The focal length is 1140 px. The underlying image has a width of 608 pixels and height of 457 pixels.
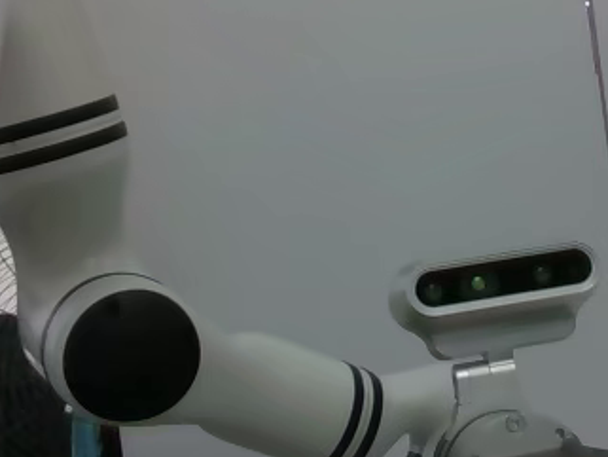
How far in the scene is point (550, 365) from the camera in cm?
85.9

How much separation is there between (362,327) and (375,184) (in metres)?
0.110

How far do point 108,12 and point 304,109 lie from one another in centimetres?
16.9

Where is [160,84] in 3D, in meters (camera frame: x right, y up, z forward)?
(-0.111, 0.112, 0.906)

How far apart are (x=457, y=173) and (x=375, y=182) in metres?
0.063

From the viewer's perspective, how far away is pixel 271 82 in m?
0.894

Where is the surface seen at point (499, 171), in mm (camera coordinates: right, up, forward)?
(149, 44, 868)

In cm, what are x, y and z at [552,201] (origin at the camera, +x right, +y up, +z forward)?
(18.9, 2.0, 86.2)

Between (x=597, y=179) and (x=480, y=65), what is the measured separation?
0.413 ft

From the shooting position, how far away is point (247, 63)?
89.7 cm

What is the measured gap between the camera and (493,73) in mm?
871

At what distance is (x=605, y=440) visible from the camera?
2.795ft

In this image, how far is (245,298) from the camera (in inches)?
35.12

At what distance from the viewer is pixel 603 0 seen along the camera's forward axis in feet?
2.835

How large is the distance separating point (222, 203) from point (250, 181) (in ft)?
0.092

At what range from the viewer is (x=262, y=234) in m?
0.892

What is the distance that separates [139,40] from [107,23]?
1.10 inches

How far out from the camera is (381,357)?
0.875 m
